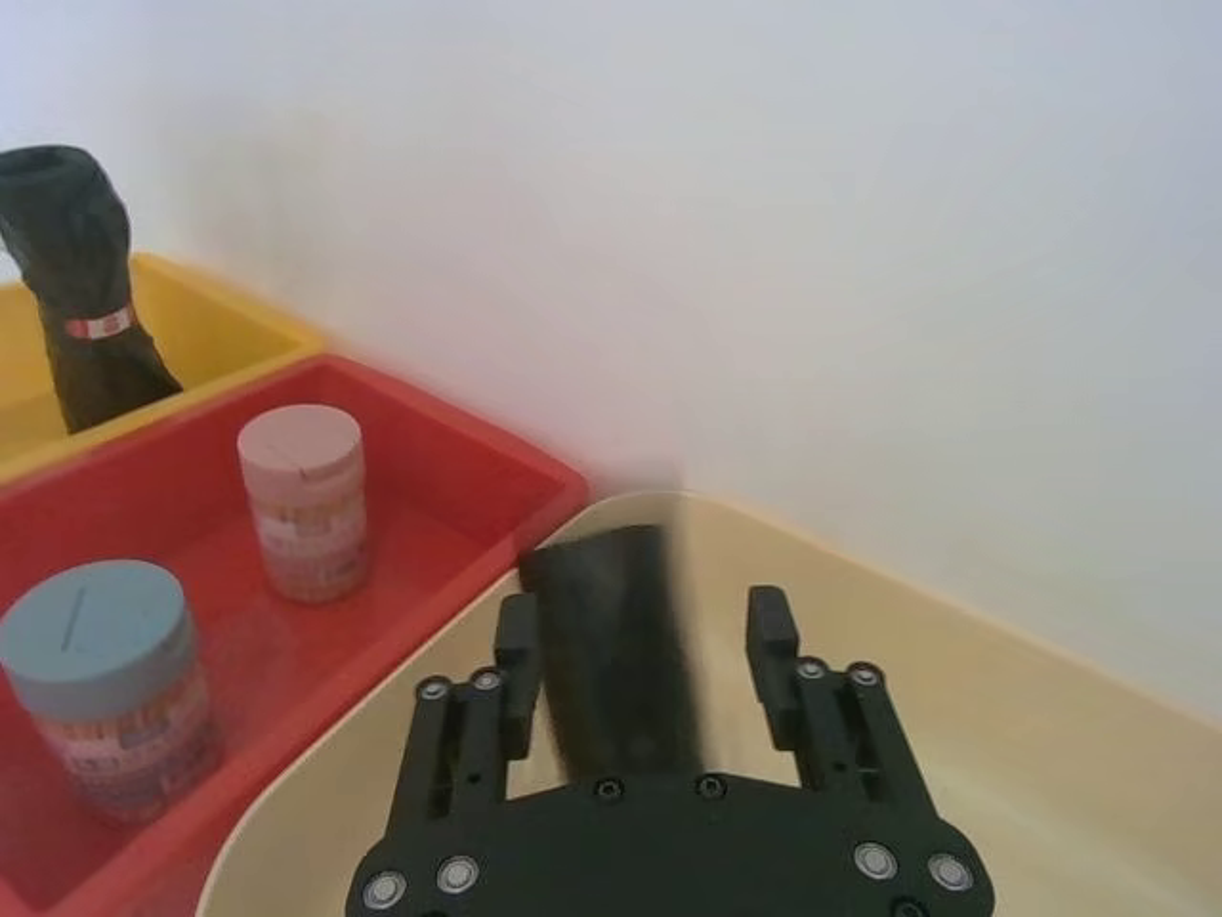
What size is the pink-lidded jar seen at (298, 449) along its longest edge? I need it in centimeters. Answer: 8.8
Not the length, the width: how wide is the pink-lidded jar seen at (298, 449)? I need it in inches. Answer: 1.8
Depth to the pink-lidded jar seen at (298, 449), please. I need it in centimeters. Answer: 30.6
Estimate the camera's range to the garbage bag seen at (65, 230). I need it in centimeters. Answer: 31.6
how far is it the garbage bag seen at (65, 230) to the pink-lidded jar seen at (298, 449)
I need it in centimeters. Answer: 14.1
